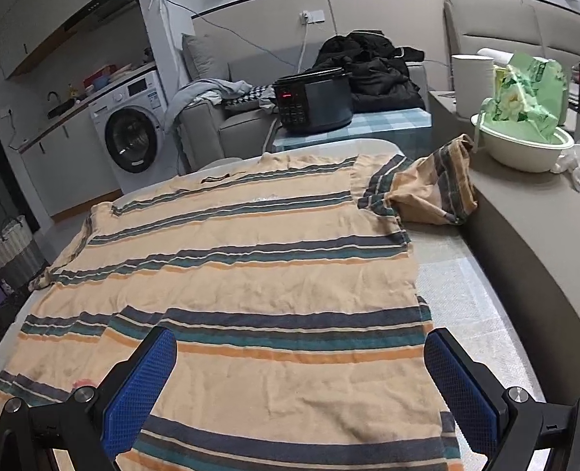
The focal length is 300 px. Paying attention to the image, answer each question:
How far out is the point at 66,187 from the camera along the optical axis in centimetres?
227.1

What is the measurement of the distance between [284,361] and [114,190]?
2615 mm

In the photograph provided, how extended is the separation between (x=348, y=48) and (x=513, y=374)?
1.98 metres

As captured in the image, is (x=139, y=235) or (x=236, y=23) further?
(x=236, y=23)

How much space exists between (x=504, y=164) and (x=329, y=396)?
0.32 metres

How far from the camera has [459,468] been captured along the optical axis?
0.12 metres

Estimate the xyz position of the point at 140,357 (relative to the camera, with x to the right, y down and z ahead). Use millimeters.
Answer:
(-48, 38, 80)

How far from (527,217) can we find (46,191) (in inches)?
137.29

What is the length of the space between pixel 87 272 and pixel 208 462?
14.72 inches

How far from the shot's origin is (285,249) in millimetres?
337

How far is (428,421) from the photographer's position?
0.15 metres

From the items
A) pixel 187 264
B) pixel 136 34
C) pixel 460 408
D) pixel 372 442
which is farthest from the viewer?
pixel 136 34

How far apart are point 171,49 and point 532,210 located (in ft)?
7.05

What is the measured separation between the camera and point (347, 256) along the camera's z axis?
30.1 centimetres

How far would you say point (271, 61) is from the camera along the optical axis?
2126 mm

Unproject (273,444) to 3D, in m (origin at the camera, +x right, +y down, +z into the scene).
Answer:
(-0.012, 0.137, 0.160)

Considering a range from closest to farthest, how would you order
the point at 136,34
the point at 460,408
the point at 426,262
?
the point at 460,408 → the point at 426,262 → the point at 136,34

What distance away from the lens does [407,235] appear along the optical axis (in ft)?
0.98

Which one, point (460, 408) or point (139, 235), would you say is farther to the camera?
point (139, 235)

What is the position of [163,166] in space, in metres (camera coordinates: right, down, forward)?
(-0.924, -0.508, 2.000)

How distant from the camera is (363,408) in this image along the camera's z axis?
16.9cm

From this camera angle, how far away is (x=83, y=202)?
7.736 ft

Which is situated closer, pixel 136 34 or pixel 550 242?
pixel 550 242
